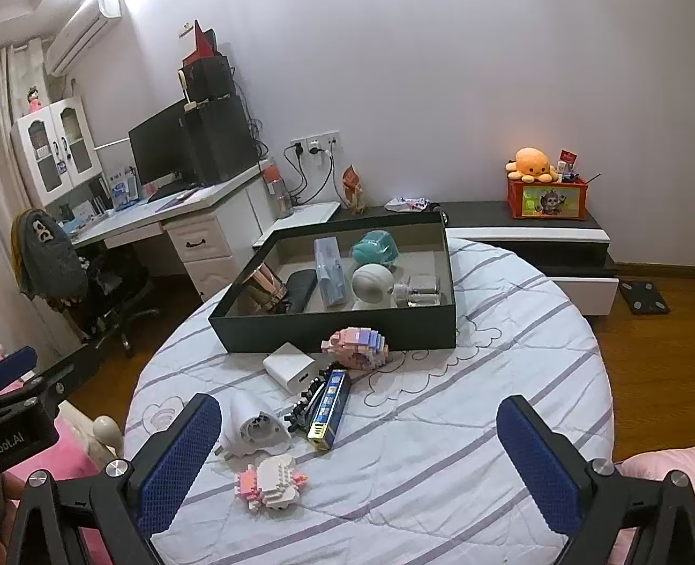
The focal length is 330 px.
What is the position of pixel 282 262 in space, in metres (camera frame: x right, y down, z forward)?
(-0.111, -0.035, 0.560)

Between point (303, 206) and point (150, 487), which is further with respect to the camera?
point (303, 206)

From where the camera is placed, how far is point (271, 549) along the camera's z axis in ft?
0.596

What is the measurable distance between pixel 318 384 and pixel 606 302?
1.295 meters

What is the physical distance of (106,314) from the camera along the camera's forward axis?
157.7 cm

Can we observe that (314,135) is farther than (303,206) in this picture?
No

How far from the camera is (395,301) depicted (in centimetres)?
36.7

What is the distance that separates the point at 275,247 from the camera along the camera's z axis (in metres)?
0.549

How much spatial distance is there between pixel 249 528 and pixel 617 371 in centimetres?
130.3

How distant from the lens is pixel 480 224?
1.200 m

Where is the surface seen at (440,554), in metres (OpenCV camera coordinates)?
(0.061, 0.180, 0.158)

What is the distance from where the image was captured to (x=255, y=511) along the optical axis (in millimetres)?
212

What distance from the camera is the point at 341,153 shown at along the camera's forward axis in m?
1.471

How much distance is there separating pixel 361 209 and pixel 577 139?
3.523 ft

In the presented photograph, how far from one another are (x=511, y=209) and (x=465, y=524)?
4.434ft

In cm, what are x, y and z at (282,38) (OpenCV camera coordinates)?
(-30.2, -112.4, 119.2)

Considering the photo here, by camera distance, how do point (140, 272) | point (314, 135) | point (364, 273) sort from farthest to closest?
point (140, 272) → point (314, 135) → point (364, 273)

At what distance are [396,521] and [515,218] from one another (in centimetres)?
127.2

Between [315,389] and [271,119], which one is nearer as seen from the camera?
[315,389]

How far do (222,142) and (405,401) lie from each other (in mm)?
1365

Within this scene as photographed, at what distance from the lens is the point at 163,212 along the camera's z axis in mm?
1235

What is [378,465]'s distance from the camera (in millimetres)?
233

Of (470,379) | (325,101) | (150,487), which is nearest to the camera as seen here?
(150,487)
